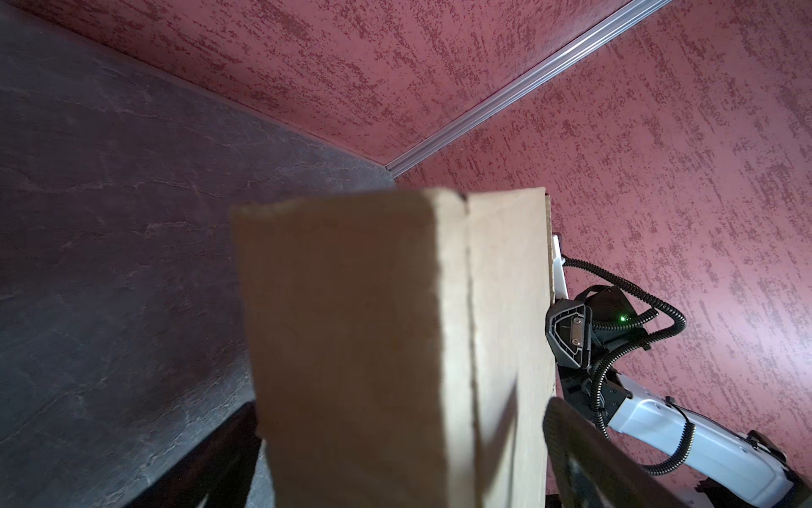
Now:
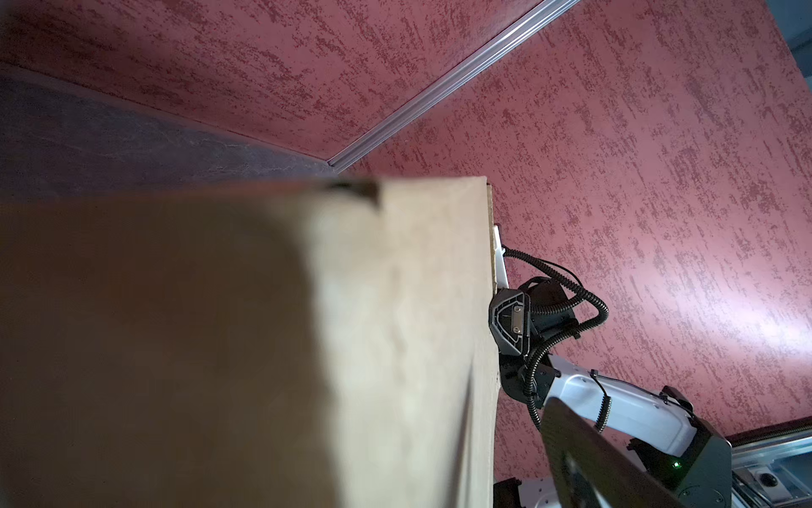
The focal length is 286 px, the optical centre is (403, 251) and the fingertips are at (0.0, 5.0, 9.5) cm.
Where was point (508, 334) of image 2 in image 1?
[566, 345]
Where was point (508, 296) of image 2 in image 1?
[567, 306]
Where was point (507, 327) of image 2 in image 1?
[566, 338]
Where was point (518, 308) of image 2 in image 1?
[578, 320]
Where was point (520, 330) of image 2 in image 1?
[580, 343]
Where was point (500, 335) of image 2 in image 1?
[558, 345]
